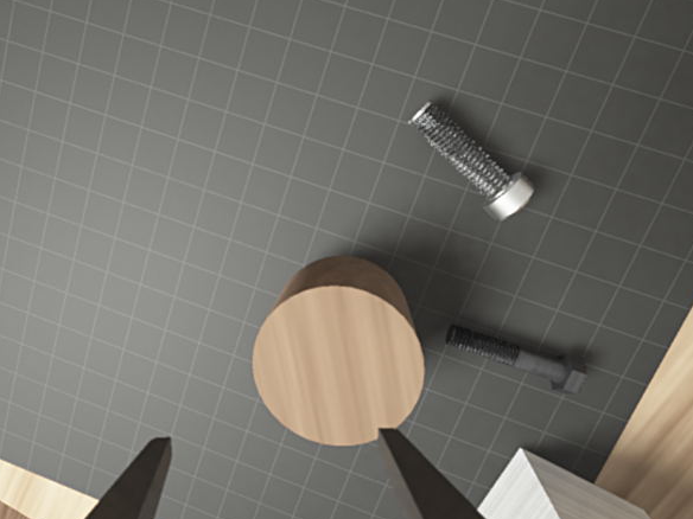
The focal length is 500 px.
Q: How much do the fingers need to go left or right to get in line with the bolt near (475, 165)? (in meters)
A: right 0.065 m
Q: Lateral shift needed to align the end effector with point (464, 93)? (in meters)
A: right 0.065 m
Q: State the lateral offset of the cylinder near (339, 353) with respect to the gripper tips. (in meters)
A: right 0.020 m
Q: Gripper vs the bolt near (475, 165) in the camera picture: move up or move down to point straight at it?
A: up
Q: Estimate the left/right move needed to align the gripper with the bolt near (523, 358). (in meters)
A: right 0.086 m
